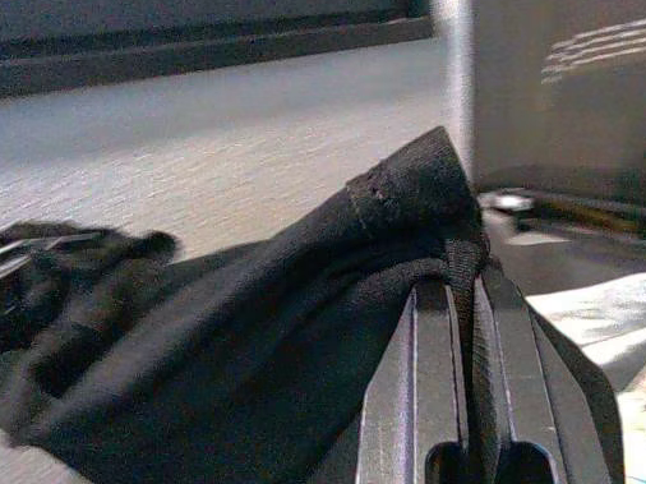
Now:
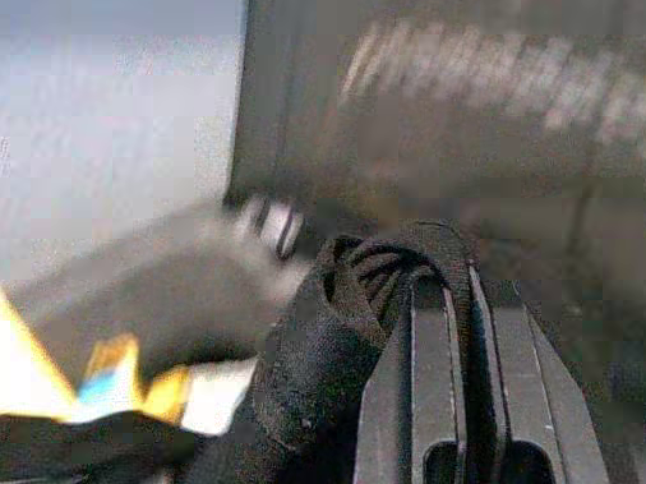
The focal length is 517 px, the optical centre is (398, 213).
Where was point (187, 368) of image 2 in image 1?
hidden
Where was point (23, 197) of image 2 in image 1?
hidden
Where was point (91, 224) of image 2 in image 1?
hidden
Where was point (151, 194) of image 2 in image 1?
hidden
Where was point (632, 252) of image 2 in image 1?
out of view
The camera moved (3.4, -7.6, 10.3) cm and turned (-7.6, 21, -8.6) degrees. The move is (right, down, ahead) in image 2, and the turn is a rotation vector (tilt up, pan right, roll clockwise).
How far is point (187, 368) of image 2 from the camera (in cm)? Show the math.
Same point in image 1: hidden, so can't triangulate
Estimated depth ~ 30.6 cm
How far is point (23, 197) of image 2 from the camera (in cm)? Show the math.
Same point in image 1: hidden, so can't triangulate
Estimated depth ~ 39.2 cm
